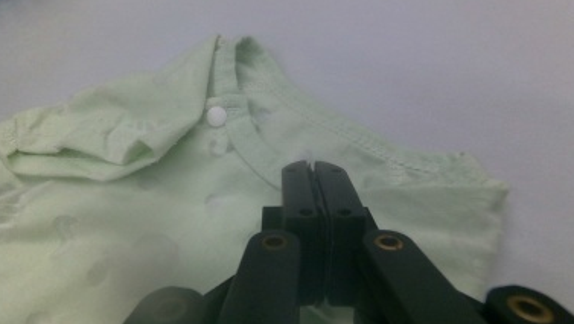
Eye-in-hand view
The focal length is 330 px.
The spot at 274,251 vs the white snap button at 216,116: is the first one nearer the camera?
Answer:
Yes
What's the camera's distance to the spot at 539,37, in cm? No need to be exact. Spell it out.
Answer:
Fifteen centimetres
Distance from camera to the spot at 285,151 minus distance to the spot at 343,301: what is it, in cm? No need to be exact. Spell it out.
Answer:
Six centimetres
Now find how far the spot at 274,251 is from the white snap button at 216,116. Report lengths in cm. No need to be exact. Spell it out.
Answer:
Nine centimetres
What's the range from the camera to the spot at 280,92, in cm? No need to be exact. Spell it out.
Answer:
Fifteen centimetres
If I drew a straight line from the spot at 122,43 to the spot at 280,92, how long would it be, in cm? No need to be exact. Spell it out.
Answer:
Eleven centimetres
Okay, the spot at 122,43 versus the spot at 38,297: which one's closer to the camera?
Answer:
The spot at 38,297
